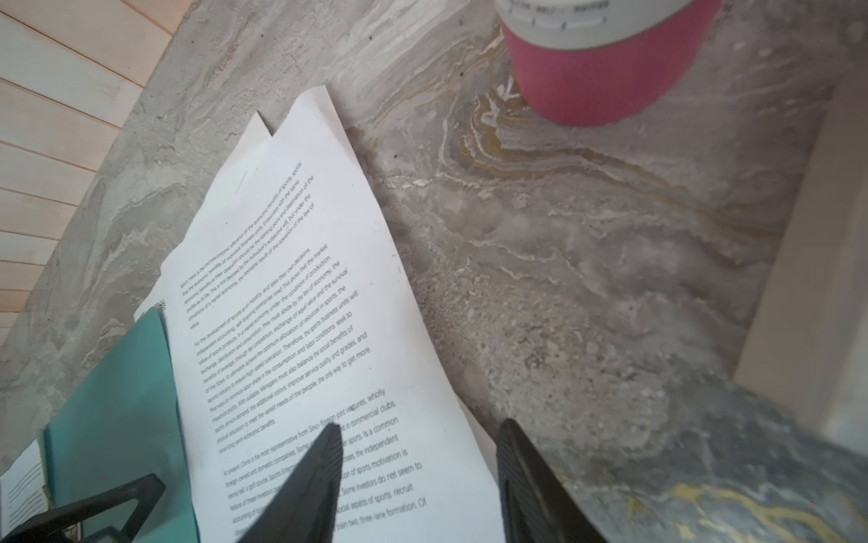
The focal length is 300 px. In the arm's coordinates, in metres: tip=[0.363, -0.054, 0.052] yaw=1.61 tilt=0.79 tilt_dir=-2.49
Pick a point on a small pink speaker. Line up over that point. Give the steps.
Small pink speaker: at (601, 55)
Where the gripper would land: (455, 407)
Error right in the image ≈ 0.060 m
Error up in the image ≈ 0.100 m
Image right, in the arm's axes = (cos(yaw), sin(yaw)) = (cos(1.61), sin(1.61)) = (-0.039, 0.999)
Image up, in the arm's axes = (-sin(yaw), cos(yaw)) = (-0.999, -0.039)
Move = error right × image right + error up × image up = 0.060 × (-0.039, 0.999) + 0.100 × (-0.999, -0.039) = (-0.102, 0.056) m
Target = tip + move = (0.363, -0.054) + (-0.102, 0.056) = (0.261, 0.002) m
Distance to move = √((-0.102)² + 0.056²) = 0.116 m
Lined up before moving (within 0.02 m)? 0.116 ≥ 0.02, so no
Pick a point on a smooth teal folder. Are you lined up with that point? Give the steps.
Smooth teal folder: at (113, 436)
Where the gripper would land: (455, 407)
Error right in the image ≈ -0.332 m
Error up in the image ≈ -0.064 m
Image right, in the arm's axes = (cos(yaw), sin(yaw)) = (cos(1.61), sin(1.61)) = (-0.039, 0.999)
Image up, in the arm's axes = (-sin(yaw), cos(yaw)) = (-0.999, -0.039)
Move = error right × image right + error up × image up = -0.332 × (-0.039, 0.999) + (-0.064) × (-0.999, -0.039) = (0.077, -0.329) m
Target = tip + move = (0.363, -0.054) + (0.077, -0.329) = (0.440, -0.383) m
Distance to move = √(0.077² + (-0.329)²) = 0.338 m
Lined up (within 0.02 m)? 0.338 ≥ 0.02, so no
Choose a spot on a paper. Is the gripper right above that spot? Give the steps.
Paper: at (299, 344)
Where the gripper would land: (455, 407)
Error right in the image ≈ -0.094 m
Error up in the image ≈ 0.022 m
Image right, in the arm's axes = (cos(yaw), sin(yaw)) = (cos(1.61), sin(1.61)) = (-0.039, 0.999)
Image up, in the arm's axes = (-sin(yaw), cos(yaw)) = (-0.999, -0.039)
Move = error right × image right + error up × image up = -0.094 × (-0.039, 0.999) + 0.022 × (-0.999, -0.039) = (-0.018, -0.095) m
Target = tip + move = (0.363, -0.054) + (-0.018, -0.095) = (0.345, -0.149) m
Distance to move = √((-0.018)² + (-0.095)²) = 0.097 m
Lined up (within 0.02 m)? 0.097 ≥ 0.02, so no
